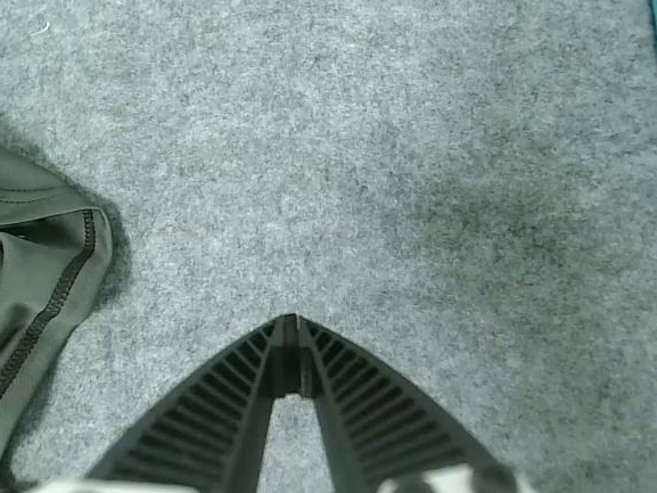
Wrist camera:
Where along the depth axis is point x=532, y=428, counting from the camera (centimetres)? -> Point x=532, y=428 sits about 22.6cm away.
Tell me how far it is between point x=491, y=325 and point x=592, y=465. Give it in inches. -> Around 2.8in.
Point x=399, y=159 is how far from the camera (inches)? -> The depth is 9.7in.
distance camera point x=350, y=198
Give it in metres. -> 0.247m, roughly.
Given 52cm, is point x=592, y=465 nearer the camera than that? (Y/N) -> Y
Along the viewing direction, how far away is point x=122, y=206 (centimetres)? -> 25.8cm from the camera.
